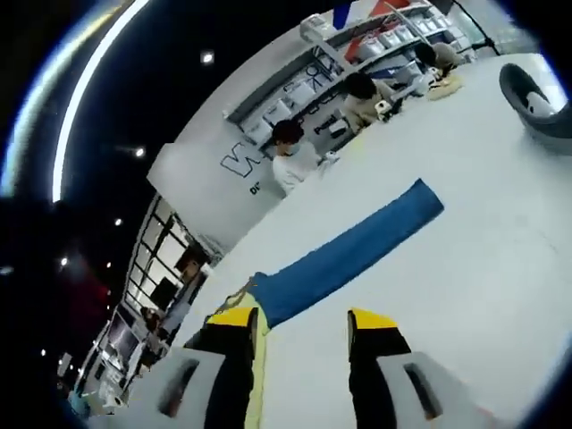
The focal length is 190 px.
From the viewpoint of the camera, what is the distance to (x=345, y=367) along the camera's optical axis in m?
0.14

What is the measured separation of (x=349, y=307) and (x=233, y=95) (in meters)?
2.93

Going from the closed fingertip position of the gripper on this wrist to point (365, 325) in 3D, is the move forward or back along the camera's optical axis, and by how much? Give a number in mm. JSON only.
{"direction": "back", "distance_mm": 45}

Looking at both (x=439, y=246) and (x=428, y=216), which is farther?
(x=428, y=216)

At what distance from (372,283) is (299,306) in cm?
11.3

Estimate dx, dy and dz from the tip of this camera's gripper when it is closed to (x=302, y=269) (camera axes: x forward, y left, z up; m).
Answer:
(0.204, 0.002, -0.027)

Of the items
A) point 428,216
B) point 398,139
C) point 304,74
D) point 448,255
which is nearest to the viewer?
point 448,255

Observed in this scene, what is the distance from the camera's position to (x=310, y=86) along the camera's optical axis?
1861 millimetres

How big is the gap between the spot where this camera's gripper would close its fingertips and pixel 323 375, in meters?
0.10

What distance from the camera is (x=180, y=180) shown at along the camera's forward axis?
2607 millimetres

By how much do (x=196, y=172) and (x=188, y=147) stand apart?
0.42m

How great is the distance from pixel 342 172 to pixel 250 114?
6.854 ft

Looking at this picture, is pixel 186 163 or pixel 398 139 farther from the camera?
pixel 186 163

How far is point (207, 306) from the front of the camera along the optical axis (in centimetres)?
57.1

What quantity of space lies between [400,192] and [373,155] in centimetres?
32.3

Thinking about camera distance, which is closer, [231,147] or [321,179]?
[321,179]

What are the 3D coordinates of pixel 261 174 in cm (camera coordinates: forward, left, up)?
(270.2, 53.1, 72.7)

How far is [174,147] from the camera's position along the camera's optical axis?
93.08 inches

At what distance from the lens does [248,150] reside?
8.365ft

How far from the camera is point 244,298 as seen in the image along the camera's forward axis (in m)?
0.41

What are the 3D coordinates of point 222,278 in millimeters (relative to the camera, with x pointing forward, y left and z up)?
(711, 305, -225)

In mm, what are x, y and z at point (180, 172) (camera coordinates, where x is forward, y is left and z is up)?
(2551, 1898, 823)

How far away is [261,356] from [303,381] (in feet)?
0.31

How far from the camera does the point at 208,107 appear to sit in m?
2.18

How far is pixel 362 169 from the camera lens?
539mm

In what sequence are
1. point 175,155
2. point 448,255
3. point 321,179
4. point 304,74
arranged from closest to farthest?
1. point 448,255
2. point 321,179
3. point 304,74
4. point 175,155

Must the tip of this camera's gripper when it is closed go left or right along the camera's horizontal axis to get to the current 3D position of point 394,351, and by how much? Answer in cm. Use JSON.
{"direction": "right", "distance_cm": 3.1}
